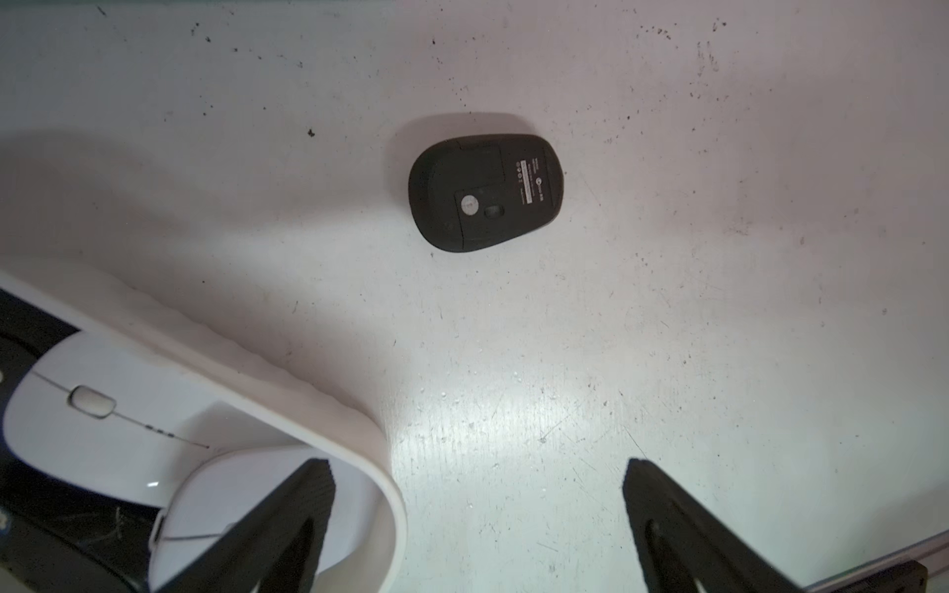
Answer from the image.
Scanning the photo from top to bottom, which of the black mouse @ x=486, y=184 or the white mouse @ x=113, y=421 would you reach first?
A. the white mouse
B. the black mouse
B
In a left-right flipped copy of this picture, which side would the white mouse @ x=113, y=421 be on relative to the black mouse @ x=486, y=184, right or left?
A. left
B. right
B
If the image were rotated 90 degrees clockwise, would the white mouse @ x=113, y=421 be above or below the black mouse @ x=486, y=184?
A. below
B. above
B
